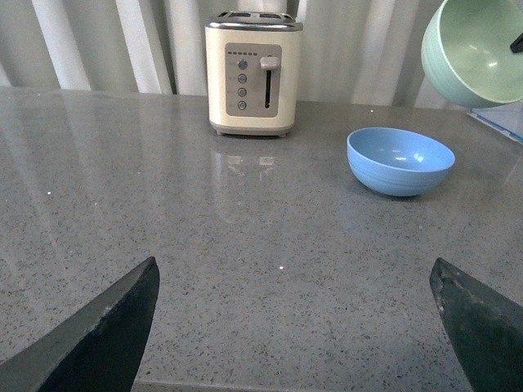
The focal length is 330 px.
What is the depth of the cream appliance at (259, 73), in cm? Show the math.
Physical span ≈ 14.2 cm
Opposite edges: (207, 71), (297, 75)
Apparent span = √((297 − 207)² + (75 − 71)²) = 90 px
Depth = focal length × physical span ÷ apparent span = 330 × 14.2 ÷ 90 = 52.1 cm
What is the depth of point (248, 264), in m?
0.312
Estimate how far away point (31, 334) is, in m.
0.241
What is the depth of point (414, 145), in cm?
47.2
